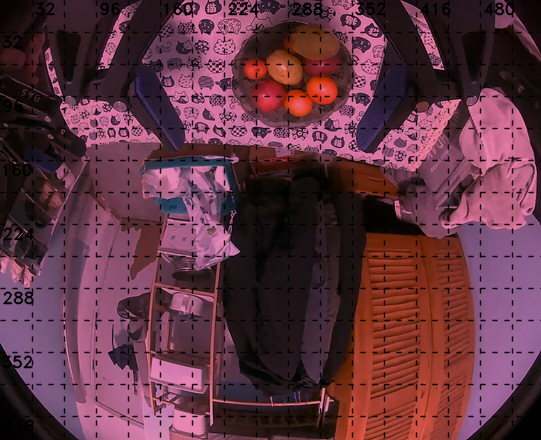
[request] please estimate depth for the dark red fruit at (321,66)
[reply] Approx. 0.295 m.
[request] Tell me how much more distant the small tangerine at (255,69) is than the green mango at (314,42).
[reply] Approx. 0.085 m.
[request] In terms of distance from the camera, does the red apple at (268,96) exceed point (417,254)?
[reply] No.
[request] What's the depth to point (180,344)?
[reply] Approx. 0.850 m.
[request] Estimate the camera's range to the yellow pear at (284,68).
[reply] Approx. 0.301 m.
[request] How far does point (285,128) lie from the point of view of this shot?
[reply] Approx. 0.472 m.
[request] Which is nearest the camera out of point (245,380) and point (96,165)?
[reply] Point (245,380).
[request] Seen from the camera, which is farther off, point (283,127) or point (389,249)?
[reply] Point (389,249).
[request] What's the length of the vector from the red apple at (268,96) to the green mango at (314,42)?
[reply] Approx. 0.142 m.
